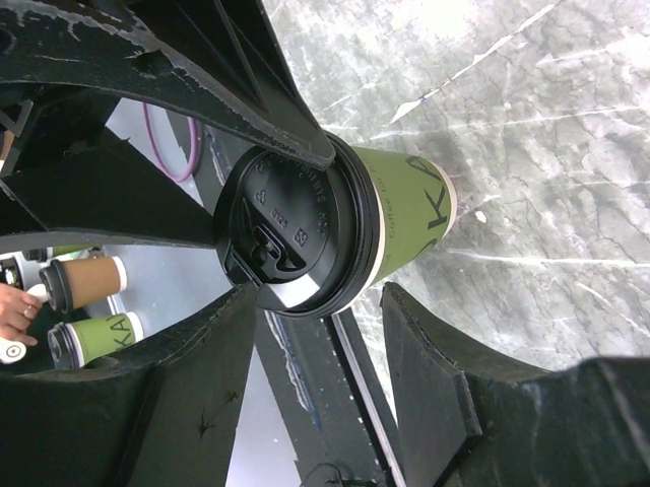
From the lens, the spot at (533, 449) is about 45 mm away.
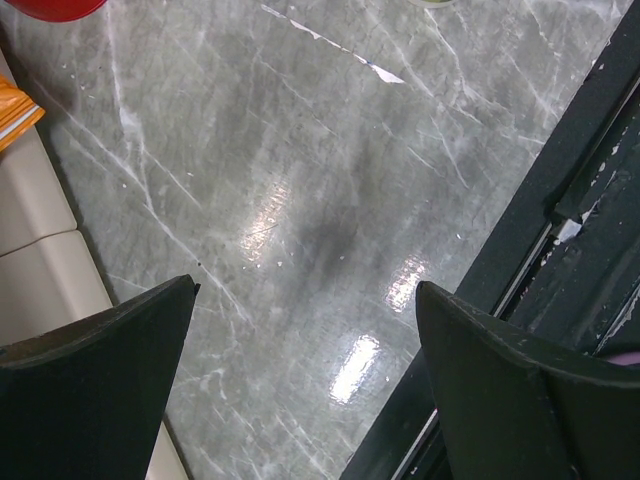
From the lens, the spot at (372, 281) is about 278 mm away.
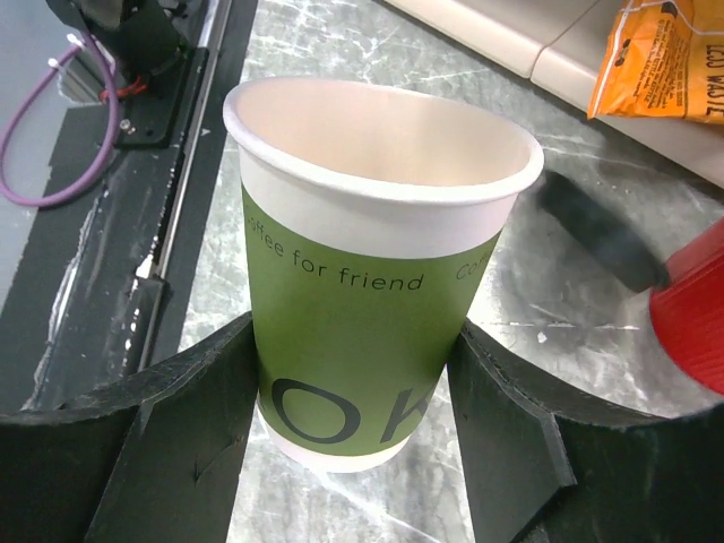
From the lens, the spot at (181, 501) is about 86 mm away.
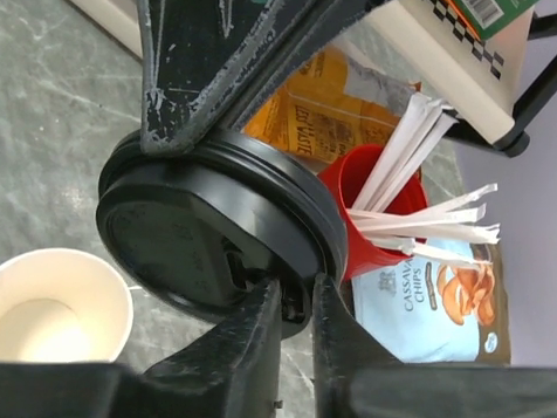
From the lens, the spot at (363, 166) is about 433 mm away.
